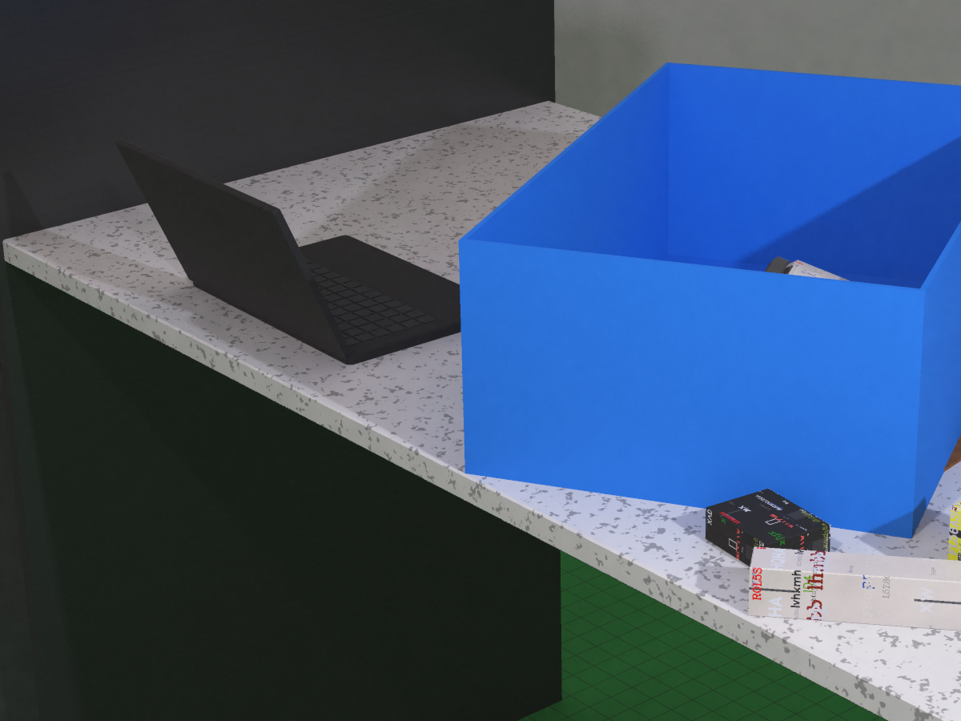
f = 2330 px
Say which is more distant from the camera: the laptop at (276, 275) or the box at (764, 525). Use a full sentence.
Ranking the laptop at (276, 275) and the box at (764, 525) by depth, the farther comes out as the laptop.

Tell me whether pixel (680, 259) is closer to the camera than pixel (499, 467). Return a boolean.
false

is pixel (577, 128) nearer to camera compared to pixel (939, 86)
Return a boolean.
false

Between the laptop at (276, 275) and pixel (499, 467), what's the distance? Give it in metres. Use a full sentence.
The segment joining the laptop at (276, 275) and pixel (499, 467) has a length of 0.37 m.

